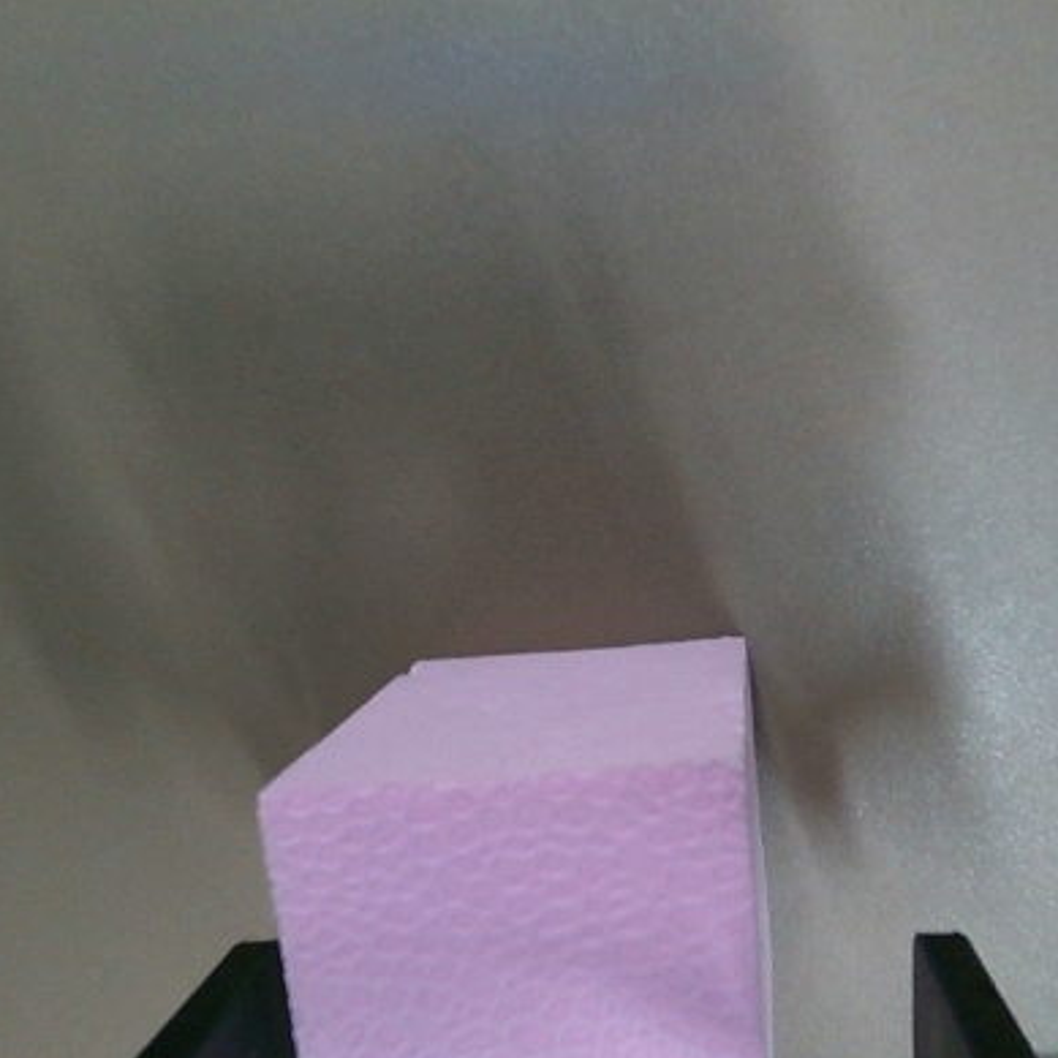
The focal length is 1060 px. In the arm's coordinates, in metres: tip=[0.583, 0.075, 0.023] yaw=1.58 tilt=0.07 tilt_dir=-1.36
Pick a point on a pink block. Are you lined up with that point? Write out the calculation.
Pink block: at (531, 934)
Where the gripper would land: (606, 950)
Gap right in the picture ≈ -0.004 m
Gap up in the picture ≈ 0.020 m
Picture right, in the arm's axes = (cos(yaw), sin(yaw)) = (cos(1.58), sin(1.58)) = (-0.009, 1.000)
Picture up, in the arm's axes = (-sin(yaw), cos(yaw)) = (-1.000, -0.009)
Move = gap right · picture right + gap up · picture up = -0.004 · (-0.009, 1.000) + 0.020 · (-1.000, -0.009) = (-0.020, -0.004) m
Goal = tip + move = (0.583, 0.075) + (-0.020, -0.004) = (0.563, 0.071) m
Distance to move = √((-0.020)² + (-0.004)²) = 0.02040 m
Lined up (within 0.02 m)? 0.02040 ≥ 0.02, so no
